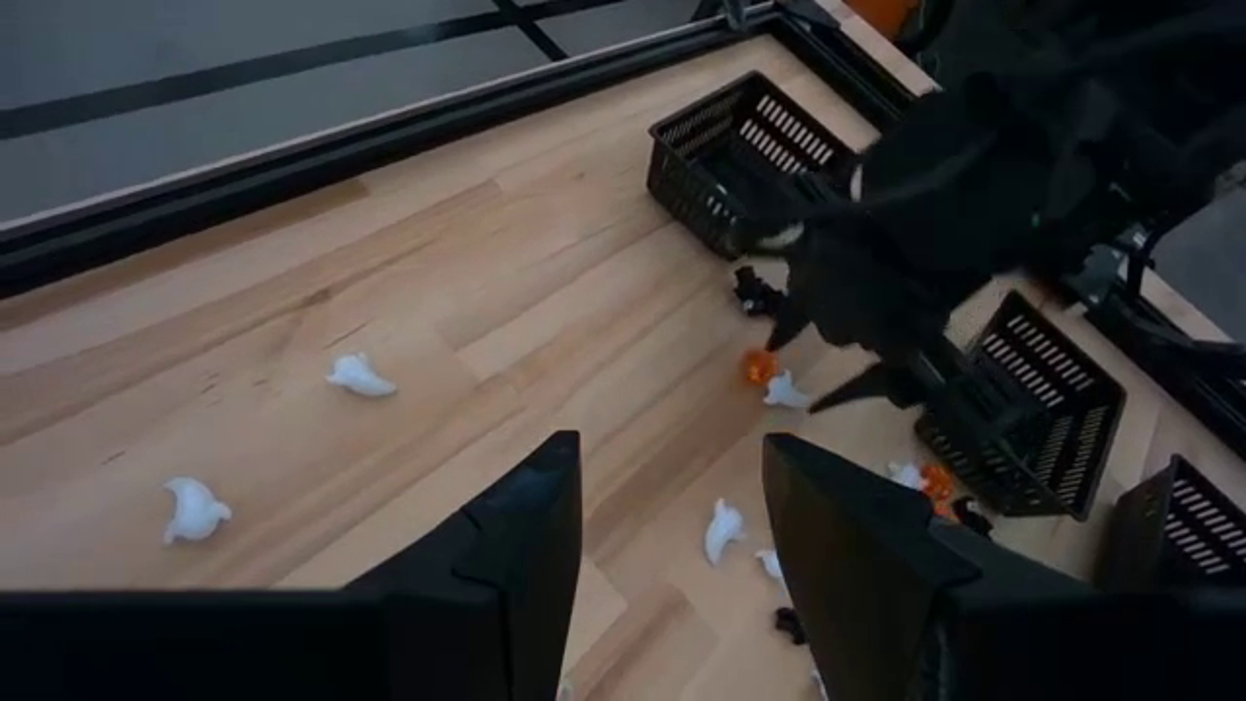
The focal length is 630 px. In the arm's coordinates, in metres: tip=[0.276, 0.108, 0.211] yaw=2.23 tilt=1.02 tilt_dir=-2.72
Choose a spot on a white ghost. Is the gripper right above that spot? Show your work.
White ghost: pixel (201, 513)
Where the gripper would land: (469, 673)
Gap right in the picture ≈ -0.122 m
Gap up in the picture ≈ 0.052 m
Picture right, in the arm's axes = (cos(yaw), sin(yaw)) = (cos(2.23), sin(2.23)) = (-0.612, 0.790)
Picture up, in the arm's axes = (-sin(yaw), cos(yaw)) = (-0.790, -0.612)
Move = gap right × picture right + gap up × picture up = -0.122 × (-0.612, 0.790) + 0.052 × (-0.790, -0.612) = (0.034, -0.128) m
Target = tip + move = (0.276, 0.108) + (0.034, -0.128) = (0.310, -0.020) m
Distance to move = √(0.034² + (-0.128)²) = 0.132 m
Lined up (within 0.02 m)? 0.132 ≥ 0.02, so no
